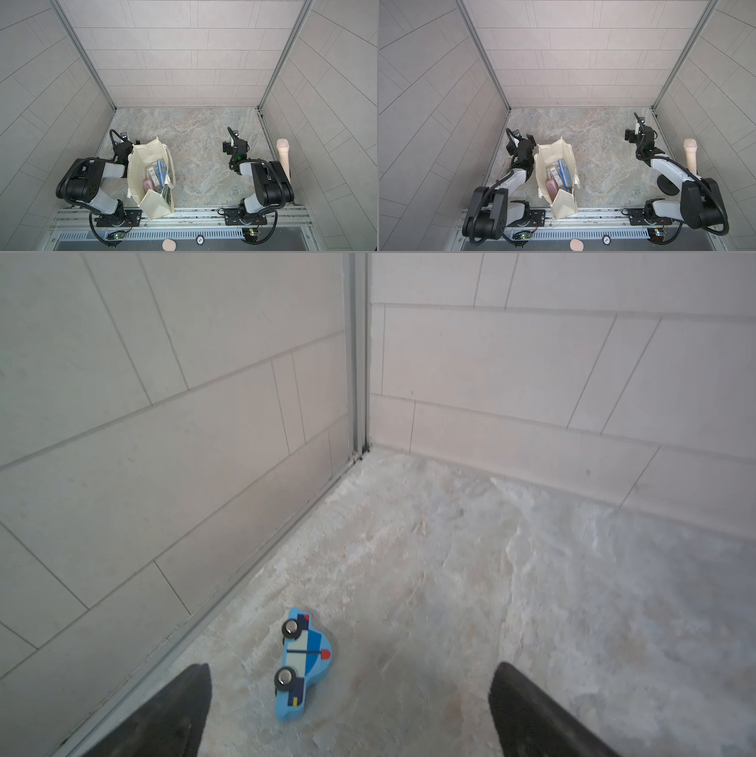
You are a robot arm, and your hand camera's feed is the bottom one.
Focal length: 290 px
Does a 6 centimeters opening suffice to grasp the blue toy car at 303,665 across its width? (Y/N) Y
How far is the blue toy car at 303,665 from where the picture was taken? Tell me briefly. 22.6 centimeters.
